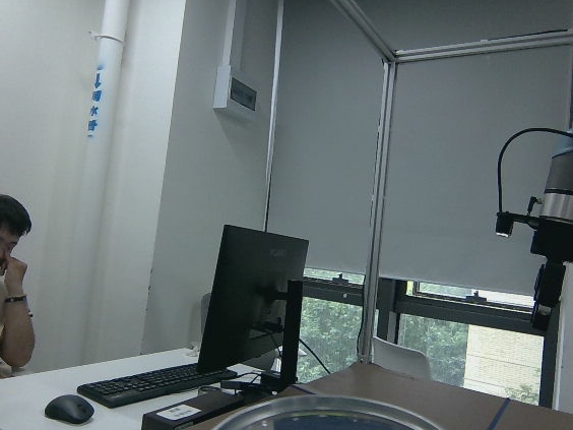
1. Is the surface at 6,22 more distant from the camera than 1m? Return a boolean.
true
2. What depth does the camera see the surface at 524,221 at?
About 0.7m from the camera.
3. depth from camera for the surface at 482,270
Maybe 2.5m.
4. How far does the camera sit from the surface at 102,270?
The camera is 2.5m from the surface at 102,270.
5. If I drew a straight line from the surface at 443,266 to the surface at 102,270, how long would it be?
~1.8m
6. Tell me the distance from the camera to the surface at 443,266.
It's about 2.6m away.
